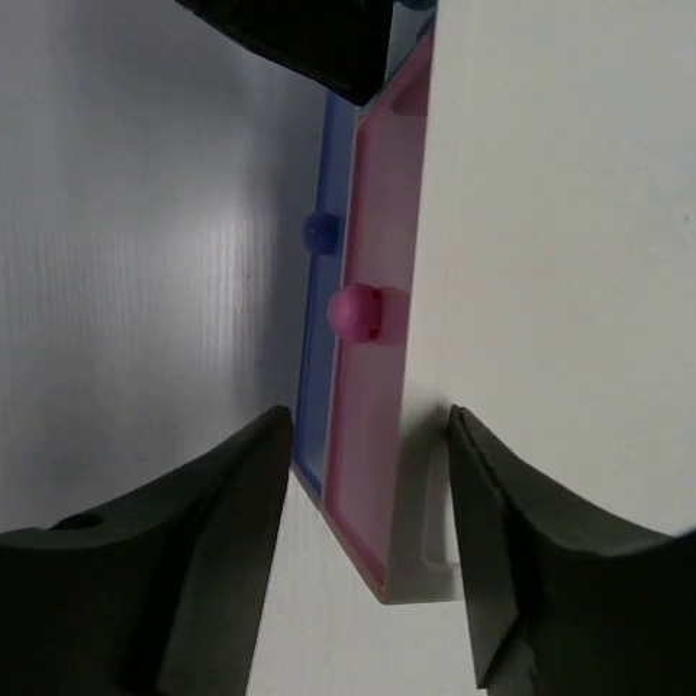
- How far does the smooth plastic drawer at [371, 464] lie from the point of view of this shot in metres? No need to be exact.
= 0.16
